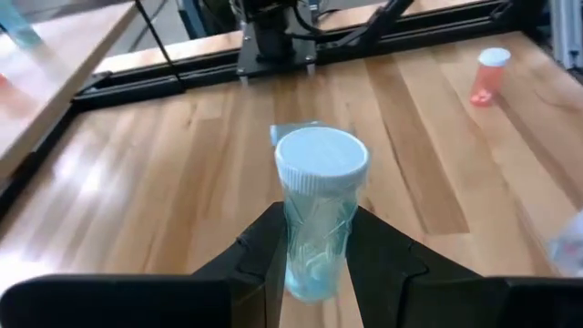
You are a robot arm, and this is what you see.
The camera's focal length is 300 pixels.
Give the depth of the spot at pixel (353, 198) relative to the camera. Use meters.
0.088 m.

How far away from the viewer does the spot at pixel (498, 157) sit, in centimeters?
29.8 cm.

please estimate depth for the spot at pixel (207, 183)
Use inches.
13.9 in.

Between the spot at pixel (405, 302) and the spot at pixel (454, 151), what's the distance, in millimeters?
296 mm.

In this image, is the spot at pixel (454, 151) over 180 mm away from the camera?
Yes.

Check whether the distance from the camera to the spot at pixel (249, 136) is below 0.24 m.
No.

